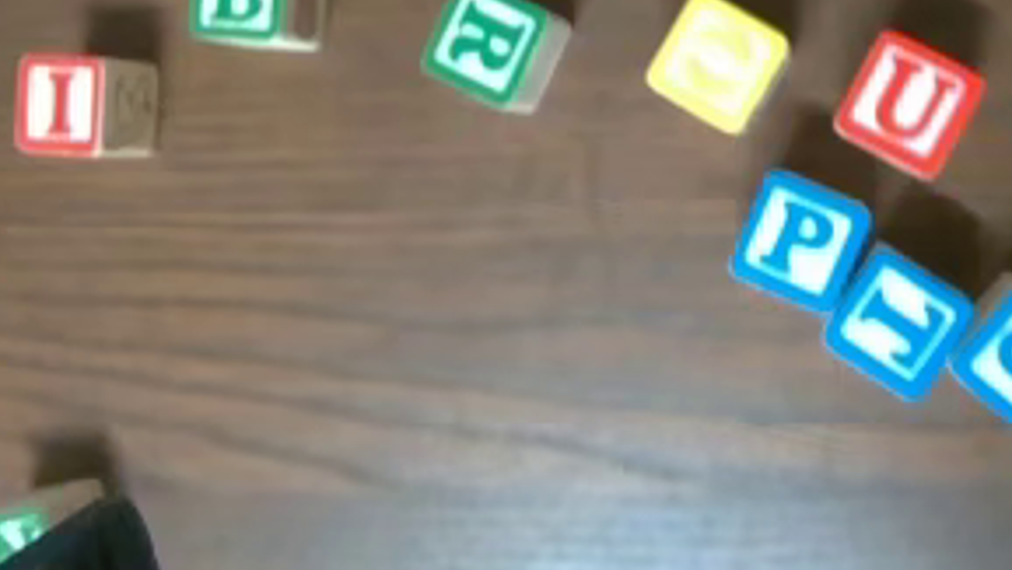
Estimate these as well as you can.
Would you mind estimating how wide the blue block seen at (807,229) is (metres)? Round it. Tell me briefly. Something like 0.03 m.
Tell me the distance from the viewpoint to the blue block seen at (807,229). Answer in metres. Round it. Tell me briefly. Roughly 0.31 m.
